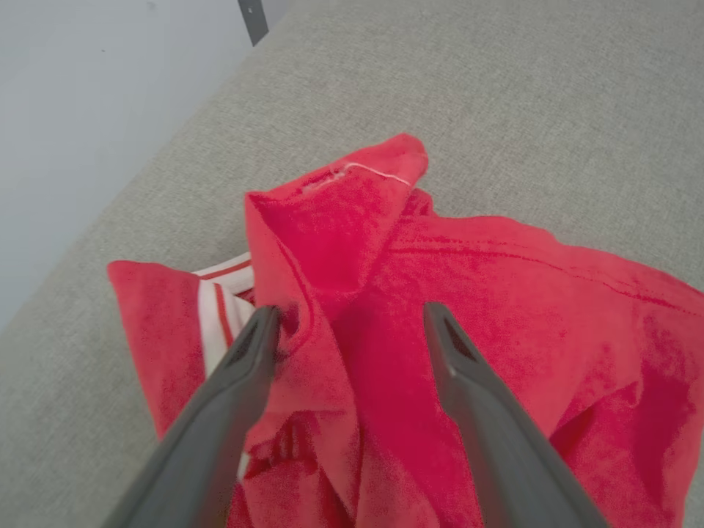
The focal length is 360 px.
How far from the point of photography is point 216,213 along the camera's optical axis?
0.226 m

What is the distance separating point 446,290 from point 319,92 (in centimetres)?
17.7

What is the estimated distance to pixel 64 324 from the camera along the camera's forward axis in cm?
20.5

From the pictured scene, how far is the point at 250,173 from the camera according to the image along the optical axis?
23.4cm

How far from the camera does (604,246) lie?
0.687ft

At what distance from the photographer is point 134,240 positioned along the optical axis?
0.737 feet

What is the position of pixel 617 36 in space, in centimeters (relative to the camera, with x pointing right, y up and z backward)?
(22.2, 19.0, -28.5)

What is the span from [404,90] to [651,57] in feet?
0.692

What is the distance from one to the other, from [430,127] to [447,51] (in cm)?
8.1

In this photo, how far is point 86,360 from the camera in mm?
194

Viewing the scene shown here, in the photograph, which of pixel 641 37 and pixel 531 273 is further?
pixel 641 37

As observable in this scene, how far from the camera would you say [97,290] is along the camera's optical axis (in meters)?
0.211

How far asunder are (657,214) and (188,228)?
293mm

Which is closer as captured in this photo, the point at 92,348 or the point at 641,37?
the point at 92,348

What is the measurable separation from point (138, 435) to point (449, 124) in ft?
0.837

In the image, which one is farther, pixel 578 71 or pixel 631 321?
pixel 578 71

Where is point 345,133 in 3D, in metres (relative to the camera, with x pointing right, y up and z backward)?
(-0.005, 0.089, -0.243)

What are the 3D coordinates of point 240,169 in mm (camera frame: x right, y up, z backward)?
(-73, 62, -236)

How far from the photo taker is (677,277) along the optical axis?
204mm

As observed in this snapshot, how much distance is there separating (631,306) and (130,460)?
257mm

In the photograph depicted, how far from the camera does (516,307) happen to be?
0.165 meters
